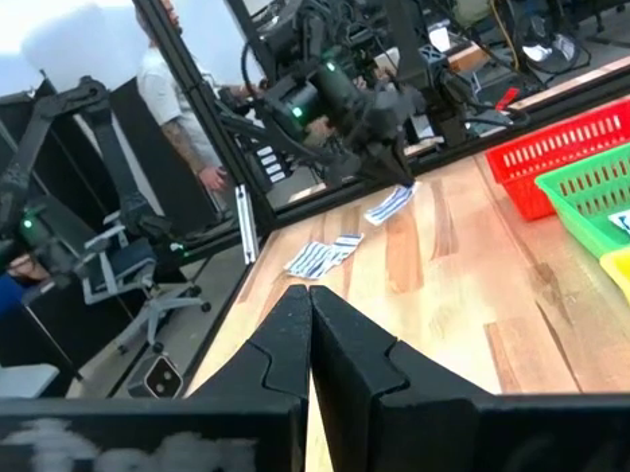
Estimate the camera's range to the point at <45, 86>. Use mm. approx. 3331 millimeters
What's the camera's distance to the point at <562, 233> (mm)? approx. 440 millimeters
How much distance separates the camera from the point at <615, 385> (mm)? approx. 283 millimeters
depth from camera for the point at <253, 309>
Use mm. approx. 589 millimeters
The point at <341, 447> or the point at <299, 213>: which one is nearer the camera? the point at <341, 447>
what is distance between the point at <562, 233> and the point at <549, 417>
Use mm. approx. 457 millimeters
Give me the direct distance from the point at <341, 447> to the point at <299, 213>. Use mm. approx. 762 millimeters
